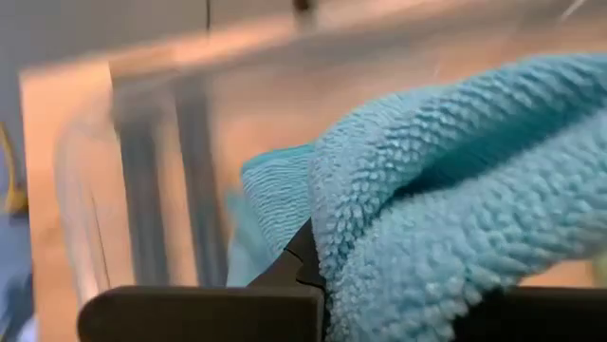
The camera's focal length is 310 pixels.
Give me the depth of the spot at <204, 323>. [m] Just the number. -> 0.035
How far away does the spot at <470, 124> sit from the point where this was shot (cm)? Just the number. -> 6.8
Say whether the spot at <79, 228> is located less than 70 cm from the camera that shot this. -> yes
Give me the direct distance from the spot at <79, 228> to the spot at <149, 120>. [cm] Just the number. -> 12.2
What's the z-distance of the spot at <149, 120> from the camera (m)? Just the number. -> 0.275
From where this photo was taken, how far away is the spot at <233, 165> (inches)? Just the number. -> 10.9
